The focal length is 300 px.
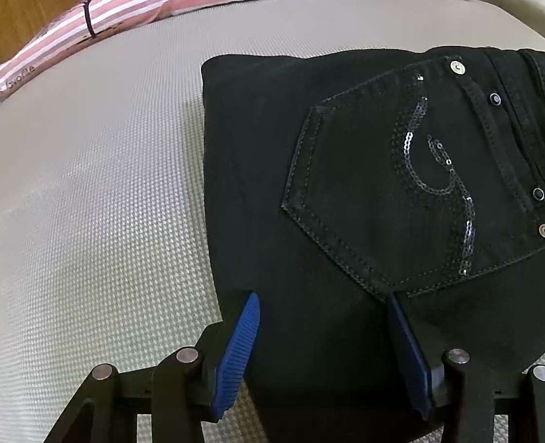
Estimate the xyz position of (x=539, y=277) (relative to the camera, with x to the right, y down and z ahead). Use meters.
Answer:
(0.126, 0.028, 0.100)

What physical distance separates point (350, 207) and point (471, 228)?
0.06 m

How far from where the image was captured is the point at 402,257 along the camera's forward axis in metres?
0.12

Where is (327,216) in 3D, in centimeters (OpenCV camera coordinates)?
(2.4, -0.2, 12.7)

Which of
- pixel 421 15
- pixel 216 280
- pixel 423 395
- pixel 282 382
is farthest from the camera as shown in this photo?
pixel 421 15

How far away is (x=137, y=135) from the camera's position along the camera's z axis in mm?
217

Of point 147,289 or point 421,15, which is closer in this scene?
point 147,289

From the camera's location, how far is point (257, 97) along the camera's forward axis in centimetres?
15.2

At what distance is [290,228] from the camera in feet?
0.42

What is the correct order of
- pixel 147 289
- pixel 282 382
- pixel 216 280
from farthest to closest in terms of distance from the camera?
pixel 147 289, pixel 216 280, pixel 282 382

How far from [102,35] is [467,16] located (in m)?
0.57

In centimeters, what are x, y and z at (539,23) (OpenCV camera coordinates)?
(57.6, -46.0, 35.8)

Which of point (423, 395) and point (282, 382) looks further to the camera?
point (282, 382)

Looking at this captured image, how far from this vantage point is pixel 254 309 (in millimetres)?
115

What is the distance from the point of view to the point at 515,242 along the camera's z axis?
111 mm

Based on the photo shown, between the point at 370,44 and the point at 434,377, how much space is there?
305 millimetres

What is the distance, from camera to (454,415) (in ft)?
0.16

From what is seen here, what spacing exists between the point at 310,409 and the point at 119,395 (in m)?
0.07

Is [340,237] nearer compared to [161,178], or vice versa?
[340,237]

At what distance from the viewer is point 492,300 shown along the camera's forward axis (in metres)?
0.10

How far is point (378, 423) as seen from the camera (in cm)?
9.3

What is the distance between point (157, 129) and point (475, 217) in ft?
0.73

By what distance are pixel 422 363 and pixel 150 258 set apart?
14.5 cm
